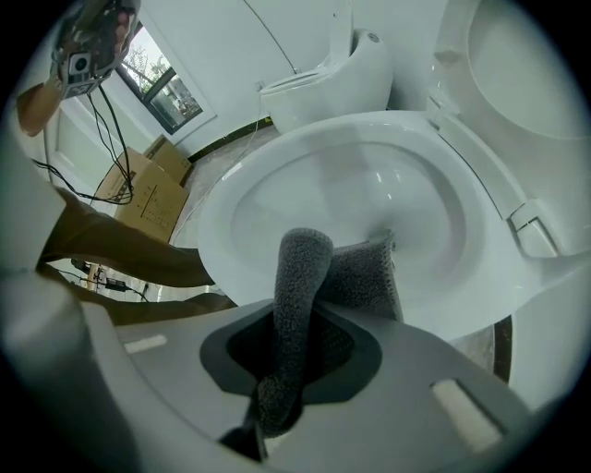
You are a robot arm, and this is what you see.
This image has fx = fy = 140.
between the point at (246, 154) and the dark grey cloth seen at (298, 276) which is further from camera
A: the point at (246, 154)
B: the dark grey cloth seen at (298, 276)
A
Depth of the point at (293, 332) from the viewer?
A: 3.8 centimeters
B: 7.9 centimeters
B
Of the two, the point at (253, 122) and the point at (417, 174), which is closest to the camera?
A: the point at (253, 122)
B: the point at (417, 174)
B
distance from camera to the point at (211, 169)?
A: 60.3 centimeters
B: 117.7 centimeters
B
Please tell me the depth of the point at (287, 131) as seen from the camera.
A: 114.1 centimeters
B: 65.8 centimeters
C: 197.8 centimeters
B
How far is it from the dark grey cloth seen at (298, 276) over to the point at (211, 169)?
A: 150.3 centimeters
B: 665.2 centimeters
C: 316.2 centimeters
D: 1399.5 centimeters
A
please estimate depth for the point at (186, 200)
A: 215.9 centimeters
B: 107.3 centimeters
B
